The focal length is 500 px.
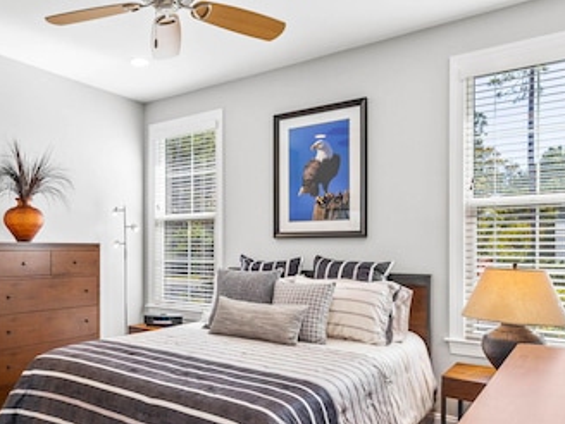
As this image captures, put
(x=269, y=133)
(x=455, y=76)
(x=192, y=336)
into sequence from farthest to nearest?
(x=269, y=133)
(x=455, y=76)
(x=192, y=336)

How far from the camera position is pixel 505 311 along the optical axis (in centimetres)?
260

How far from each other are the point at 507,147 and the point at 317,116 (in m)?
1.32

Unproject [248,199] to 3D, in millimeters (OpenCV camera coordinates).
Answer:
(-313, -104, 4350)

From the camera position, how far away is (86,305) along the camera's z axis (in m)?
3.72

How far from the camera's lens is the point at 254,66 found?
4205 mm

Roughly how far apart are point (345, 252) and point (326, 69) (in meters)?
1.41

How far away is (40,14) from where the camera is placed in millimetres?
3065

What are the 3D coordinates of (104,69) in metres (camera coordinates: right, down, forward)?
(-1.48, -1.17, 4.05)

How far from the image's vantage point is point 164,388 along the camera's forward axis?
77.5 inches

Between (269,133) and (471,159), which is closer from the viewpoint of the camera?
(471,159)

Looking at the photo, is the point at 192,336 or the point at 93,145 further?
the point at 93,145

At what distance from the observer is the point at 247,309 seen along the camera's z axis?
308 cm

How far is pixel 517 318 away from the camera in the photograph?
2566mm

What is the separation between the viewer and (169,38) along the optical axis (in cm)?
245

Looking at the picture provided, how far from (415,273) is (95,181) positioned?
9.24 feet

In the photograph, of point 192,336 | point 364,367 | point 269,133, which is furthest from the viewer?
point 269,133

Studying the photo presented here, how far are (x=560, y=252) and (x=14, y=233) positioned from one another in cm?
355

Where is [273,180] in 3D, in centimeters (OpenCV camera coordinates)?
(-10, -25, 423)

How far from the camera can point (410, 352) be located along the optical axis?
10.1ft

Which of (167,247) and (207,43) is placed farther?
(167,247)

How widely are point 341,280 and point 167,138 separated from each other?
2378 millimetres

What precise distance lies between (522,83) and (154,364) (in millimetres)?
2736
